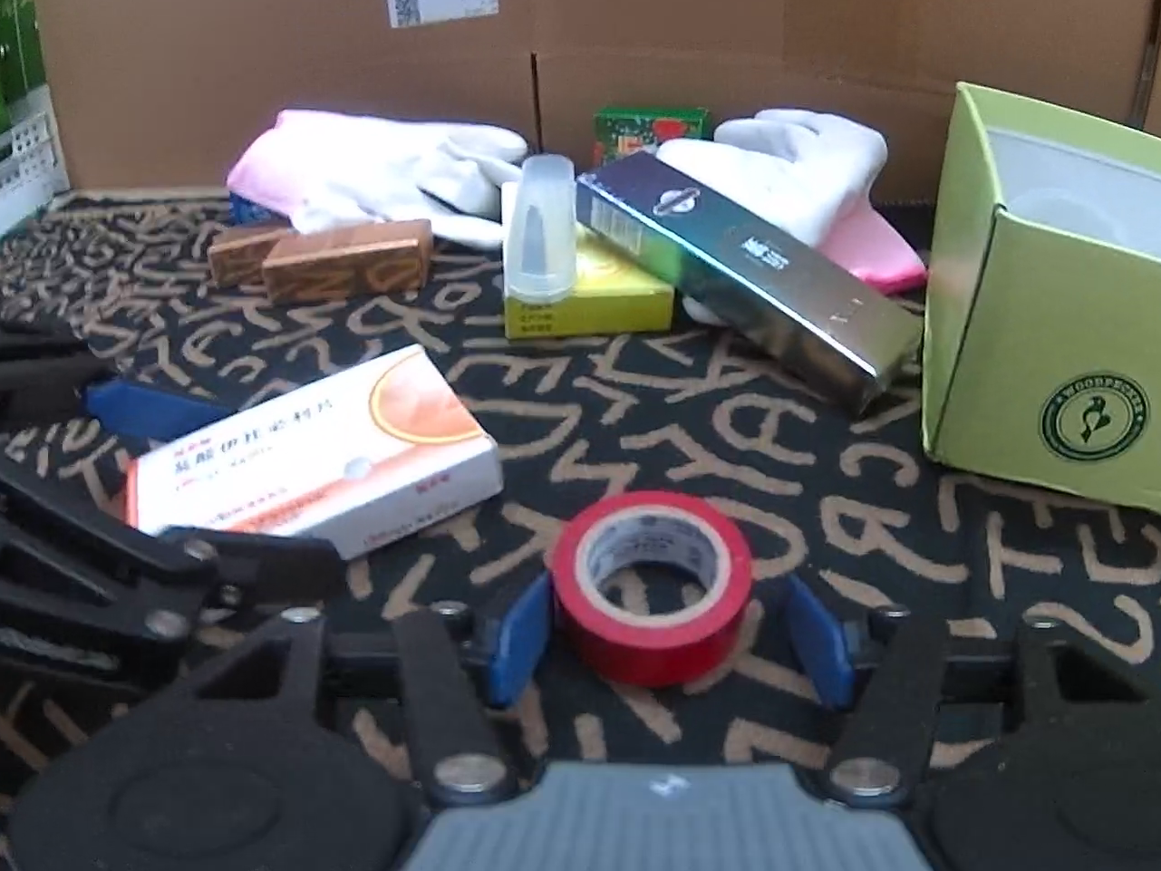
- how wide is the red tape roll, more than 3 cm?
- yes
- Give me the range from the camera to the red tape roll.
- 13.2 cm
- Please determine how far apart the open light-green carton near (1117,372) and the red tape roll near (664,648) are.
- 14.1 cm
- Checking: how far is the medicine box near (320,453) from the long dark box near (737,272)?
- 15.0 cm
